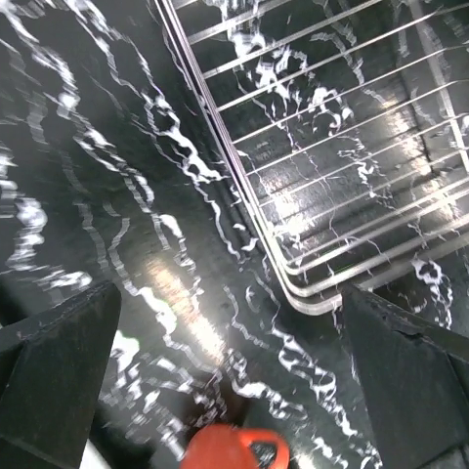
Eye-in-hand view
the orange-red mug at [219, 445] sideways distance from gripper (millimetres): left 14
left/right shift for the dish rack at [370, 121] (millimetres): right 128
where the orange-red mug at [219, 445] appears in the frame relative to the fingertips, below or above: below
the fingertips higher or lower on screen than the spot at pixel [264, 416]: higher
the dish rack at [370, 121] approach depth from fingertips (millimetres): 237
